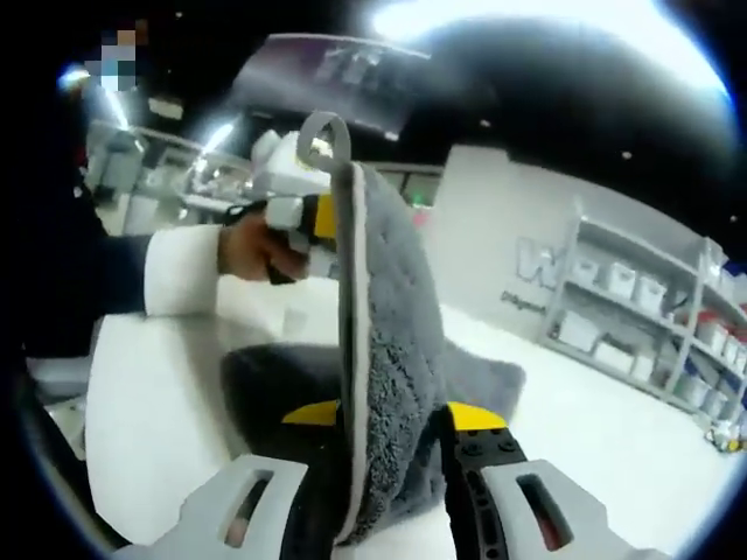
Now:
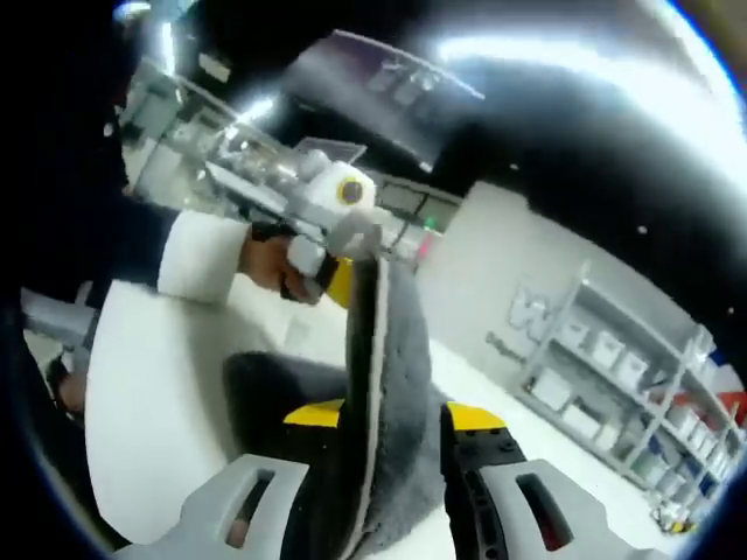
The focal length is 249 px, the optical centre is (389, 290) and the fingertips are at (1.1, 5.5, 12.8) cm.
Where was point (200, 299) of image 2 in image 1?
[188, 311]
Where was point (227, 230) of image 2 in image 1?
[199, 235]
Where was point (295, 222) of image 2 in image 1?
[266, 194]
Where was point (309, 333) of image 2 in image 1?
[306, 321]
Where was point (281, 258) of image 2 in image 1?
[260, 235]
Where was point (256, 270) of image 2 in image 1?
[237, 261]
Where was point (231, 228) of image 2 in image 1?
[203, 231]
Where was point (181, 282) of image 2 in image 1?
[167, 300]
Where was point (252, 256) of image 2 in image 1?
[229, 246]
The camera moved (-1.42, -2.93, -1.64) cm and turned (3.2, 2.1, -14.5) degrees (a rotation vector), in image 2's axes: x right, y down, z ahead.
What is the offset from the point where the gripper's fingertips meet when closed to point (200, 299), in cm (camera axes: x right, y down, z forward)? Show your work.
In image 1: (188, 311)
Lens distortion: too large to triangulate
Estimated depth ≈ 21.4 cm
Right of the camera ≈ -20.8 cm
Down from the camera ≈ 0.9 cm
Offset = (right, down, depth) - fingertips = (-20.8, 0.9, 21.4) - (1.1, 5.5, 12.8) = (-21.9, -4.6, 8.6) cm
Between the fingers? no
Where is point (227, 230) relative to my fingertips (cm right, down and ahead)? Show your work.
In image 1: (199, 235)
Lens distortion: too large to triangulate
Estimated depth ≈ 21.7 cm
Right of the camera ≈ -17.3 cm
Down from the camera ≈ -6.5 cm
Offset = (right, down, depth) - fingertips = (-17.3, -6.5, 21.7) - (1.1, 5.5, 12.8) = (-18.4, -12.0, 8.9) cm
Between the fingers? no
